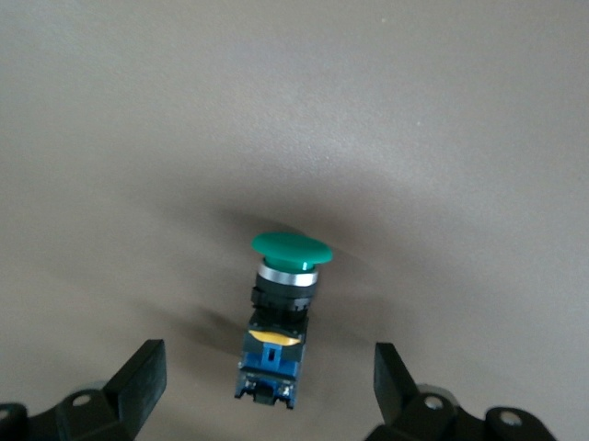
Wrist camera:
How far is the surface at (21, 134) from where the picture was taken (cm)?
=> 19.4 cm
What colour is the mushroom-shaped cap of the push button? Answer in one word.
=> Green
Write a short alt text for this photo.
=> A push button switch lies on a plain surface between two black gripper fingers.
Please identify which of the surface at (494, 137) and the surface at (390, 426) is nearest the camera.
=> The surface at (390, 426)
Estimate the camera's range to the button at pixel (281, 303). Answer in cm.
=> 16.5 cm
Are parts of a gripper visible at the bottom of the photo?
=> Yes, on both sides.
